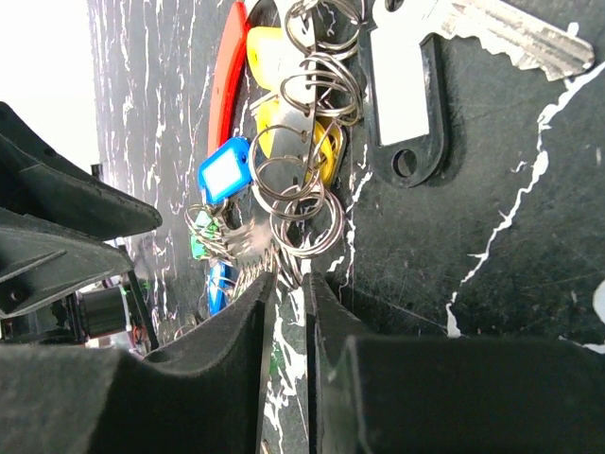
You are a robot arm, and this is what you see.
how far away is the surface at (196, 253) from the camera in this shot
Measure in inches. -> About 10.5 in.
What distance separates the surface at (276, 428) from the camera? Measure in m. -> About 0.206 m.
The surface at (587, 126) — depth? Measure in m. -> About 0.070 m.
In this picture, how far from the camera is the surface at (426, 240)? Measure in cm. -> About 10.5 cm.
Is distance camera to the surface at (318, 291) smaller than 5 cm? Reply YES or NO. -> NO.
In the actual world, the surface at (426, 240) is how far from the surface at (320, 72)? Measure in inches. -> About 2.3 in.
